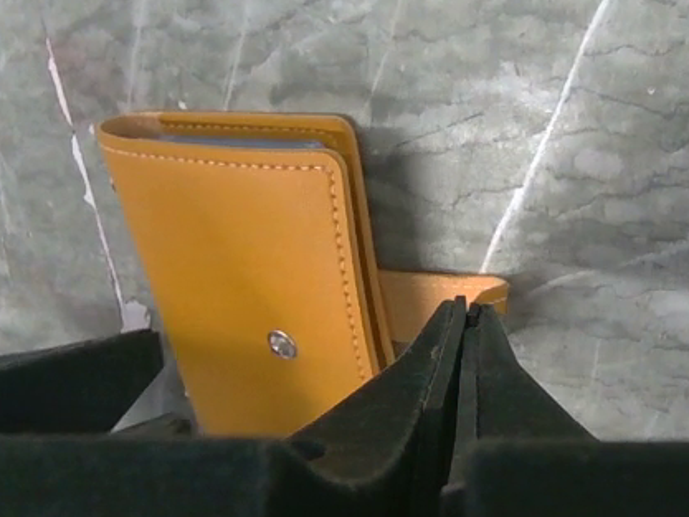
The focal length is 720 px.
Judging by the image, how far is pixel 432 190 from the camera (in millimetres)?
168

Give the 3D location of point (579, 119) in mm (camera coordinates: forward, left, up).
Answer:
(140, -48, 28)

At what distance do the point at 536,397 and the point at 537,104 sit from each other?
0.076 metres

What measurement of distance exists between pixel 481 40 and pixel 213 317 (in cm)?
10.3

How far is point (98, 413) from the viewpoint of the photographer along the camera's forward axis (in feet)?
0.766

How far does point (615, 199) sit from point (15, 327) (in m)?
0.234

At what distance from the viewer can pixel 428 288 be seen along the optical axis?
0.179m

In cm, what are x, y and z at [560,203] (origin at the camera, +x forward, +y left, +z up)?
(15.2, -4.7, 1.2)

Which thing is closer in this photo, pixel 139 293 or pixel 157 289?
pixel 157 289

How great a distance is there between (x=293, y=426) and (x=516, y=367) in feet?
0.391

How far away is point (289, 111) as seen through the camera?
0.179 m

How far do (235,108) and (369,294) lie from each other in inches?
2.29

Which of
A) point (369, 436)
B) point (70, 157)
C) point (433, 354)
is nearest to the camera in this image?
point (369, 436)

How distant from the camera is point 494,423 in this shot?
81 millimetres

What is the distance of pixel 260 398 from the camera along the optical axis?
210 mm

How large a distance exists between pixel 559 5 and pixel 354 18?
4.7 cm

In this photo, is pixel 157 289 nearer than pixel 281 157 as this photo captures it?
No

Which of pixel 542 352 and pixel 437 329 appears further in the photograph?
pixel 542 352

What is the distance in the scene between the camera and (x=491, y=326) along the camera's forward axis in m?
0.122

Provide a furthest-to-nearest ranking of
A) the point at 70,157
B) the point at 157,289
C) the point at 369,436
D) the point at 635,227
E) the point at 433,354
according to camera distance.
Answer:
the point at 70,157, the point at 157,289, the point at 635,227, the point at 433,354, the point at 369,436

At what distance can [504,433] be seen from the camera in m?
0.078

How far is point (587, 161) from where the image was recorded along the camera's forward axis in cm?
14.4

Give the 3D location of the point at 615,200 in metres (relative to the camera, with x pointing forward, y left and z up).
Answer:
(0.144, -0.057, 0.012)
